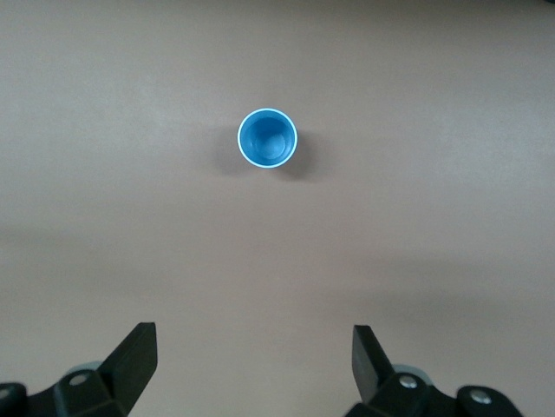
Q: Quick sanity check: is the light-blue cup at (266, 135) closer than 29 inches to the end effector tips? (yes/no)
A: yes
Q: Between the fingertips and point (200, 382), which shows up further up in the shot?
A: the fingertips
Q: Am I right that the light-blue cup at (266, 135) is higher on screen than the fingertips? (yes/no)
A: yes
